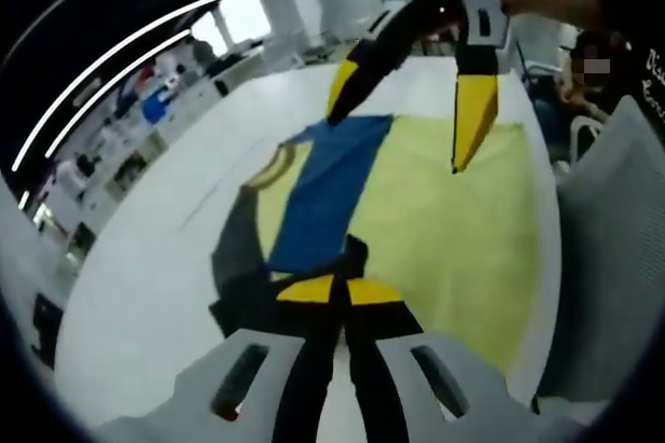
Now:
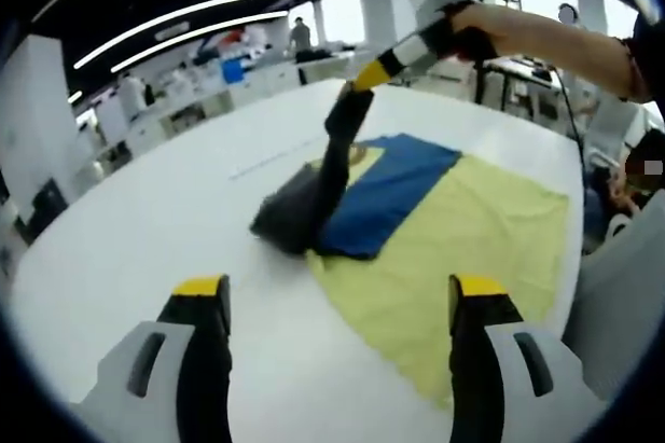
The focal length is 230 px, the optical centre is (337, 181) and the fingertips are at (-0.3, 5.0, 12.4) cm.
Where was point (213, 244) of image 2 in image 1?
[188, 301]
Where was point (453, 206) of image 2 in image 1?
[401, 177]
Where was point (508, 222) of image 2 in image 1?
[465, 173]
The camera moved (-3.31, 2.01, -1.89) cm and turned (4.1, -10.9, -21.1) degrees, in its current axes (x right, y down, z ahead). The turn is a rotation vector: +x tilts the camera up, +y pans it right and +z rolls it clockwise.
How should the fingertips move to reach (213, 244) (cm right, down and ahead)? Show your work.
Same point in image 1: (188, 301)
Lens distortion: too large to triangulate
Depth ≈ 29.1 cm
Right of the camera ≈ -18.0 cm
Down from the camera ≈ 9.2 cm
From the fingertips = (right, down, depth) - fingertips = (-18.0, 9.2, 29.1) - (-0.3, 5.0, 12.4) = (-17.7, 4.2, 16.7) cm
Between the fingers? no
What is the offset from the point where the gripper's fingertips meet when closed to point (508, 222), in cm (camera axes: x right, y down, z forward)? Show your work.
Same point in image 1: (465, 173)
Lens distortion: too large to triangulate
Depth ≈ 24.7 cm
Right of the camera ≈ 23.5 cm
Down from the camera ≈ 5.7 cm
From the fingertips = (right, down, depth) - fingertips = (23.5, 5.7, 24.7) - (-0.3, 5.0, 12.4) = (23.8, 0.7, 12.3) cm
Between the fingers? no
